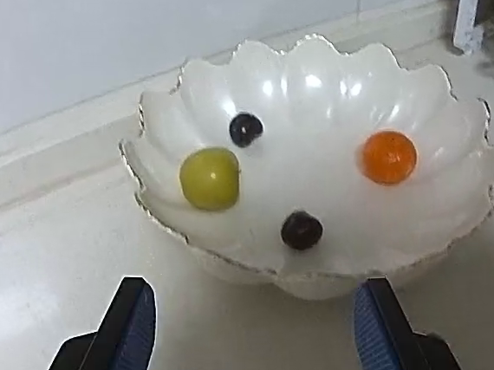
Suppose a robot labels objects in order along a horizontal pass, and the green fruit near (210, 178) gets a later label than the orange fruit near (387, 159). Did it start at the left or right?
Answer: right
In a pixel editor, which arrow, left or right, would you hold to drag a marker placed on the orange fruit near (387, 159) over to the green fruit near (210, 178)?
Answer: left
